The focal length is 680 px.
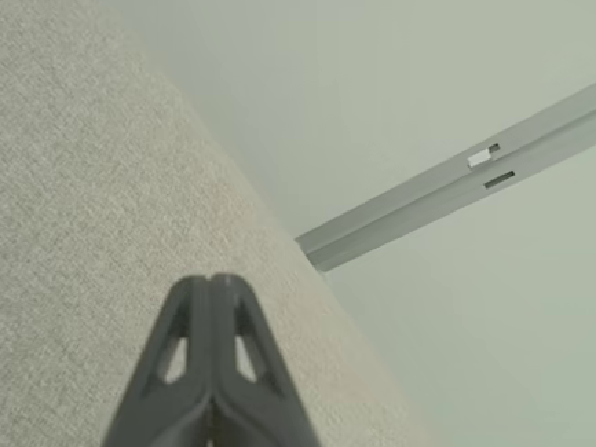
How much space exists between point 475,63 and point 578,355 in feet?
1.282

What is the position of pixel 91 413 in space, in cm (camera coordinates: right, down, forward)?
(-6.6, 6.1, 20.7)

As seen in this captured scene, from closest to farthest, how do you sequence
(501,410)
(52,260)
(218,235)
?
(52,260)
(218,235)
(501,410)

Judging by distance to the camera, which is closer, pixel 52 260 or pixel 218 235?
pixel 52 260

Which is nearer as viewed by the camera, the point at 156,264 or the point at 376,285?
the point at 156,264

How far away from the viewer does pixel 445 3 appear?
0.602 m

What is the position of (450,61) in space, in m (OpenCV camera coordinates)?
(0.133, -0.143, 0.631)

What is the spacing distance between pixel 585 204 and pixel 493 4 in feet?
0.772

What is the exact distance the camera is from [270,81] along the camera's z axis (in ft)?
2.125

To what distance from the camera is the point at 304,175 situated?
707 millimetres

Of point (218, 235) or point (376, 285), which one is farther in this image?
point (376, 285)

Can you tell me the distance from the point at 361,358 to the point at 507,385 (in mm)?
476

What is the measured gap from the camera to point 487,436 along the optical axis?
908 mm

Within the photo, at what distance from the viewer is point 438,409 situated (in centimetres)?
89.4

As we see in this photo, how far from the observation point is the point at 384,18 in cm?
61.0

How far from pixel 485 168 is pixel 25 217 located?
0.549 metres

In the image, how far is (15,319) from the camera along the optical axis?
19.8cm

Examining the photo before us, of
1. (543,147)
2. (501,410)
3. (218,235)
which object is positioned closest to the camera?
(218,235)

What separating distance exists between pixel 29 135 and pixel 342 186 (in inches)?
19.11

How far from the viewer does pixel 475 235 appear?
0.748 m

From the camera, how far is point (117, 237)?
267 mm

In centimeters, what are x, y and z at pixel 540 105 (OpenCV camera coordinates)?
(21.6, -10.6, 65.4)

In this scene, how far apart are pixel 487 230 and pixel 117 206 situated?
1.769ft
